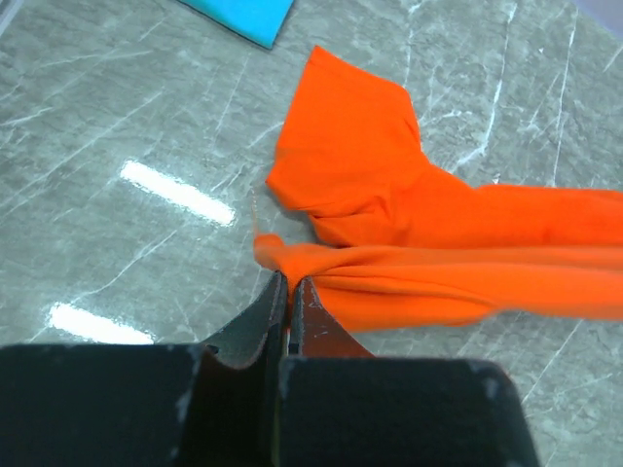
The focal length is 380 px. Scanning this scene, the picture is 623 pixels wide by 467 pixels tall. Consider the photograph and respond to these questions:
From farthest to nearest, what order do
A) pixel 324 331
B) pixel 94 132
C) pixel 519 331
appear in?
pixel 519 331 > pixel 94 132 > pixel 324 331

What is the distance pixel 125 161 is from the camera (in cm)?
34.1

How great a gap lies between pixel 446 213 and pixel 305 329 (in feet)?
1.068

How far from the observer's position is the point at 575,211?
1.371 feet

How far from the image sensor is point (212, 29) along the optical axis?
0.372 m

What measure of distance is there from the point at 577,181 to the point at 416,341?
0.311 m

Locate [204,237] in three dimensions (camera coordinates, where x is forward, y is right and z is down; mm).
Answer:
(356, -98, 2)

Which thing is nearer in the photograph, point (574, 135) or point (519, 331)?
point (519, 331)

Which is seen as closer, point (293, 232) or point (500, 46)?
point (293, 232)

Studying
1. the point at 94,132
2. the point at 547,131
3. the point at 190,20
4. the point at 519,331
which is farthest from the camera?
the point at 547,131

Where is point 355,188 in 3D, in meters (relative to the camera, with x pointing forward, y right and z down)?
(0.358, 0.043, -0.045)

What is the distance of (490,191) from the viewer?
1.328ft

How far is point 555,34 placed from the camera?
1.639ft

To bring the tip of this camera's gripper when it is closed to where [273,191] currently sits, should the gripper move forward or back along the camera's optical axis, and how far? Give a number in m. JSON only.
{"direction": "forward", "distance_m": 0.200}

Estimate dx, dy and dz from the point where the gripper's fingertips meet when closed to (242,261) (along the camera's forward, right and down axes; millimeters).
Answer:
(215, -58, 6)

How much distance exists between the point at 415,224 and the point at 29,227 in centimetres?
34.2

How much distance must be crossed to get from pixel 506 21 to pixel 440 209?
0.290 m

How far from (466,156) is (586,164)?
190 millimetres

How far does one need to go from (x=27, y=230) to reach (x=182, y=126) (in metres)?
0.158

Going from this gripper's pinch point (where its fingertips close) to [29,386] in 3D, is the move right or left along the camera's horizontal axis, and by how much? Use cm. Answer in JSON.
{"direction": "left", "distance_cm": 1.8}

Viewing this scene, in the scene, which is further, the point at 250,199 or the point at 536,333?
the point at 536,333

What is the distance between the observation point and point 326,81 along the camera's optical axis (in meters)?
0.390

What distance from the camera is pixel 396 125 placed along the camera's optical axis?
1.254 feet

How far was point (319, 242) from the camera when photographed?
38.5 cm

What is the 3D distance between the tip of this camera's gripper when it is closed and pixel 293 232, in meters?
0.232

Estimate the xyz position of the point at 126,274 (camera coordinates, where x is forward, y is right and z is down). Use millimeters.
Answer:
(335, -163, 34)

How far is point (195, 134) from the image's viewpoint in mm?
360
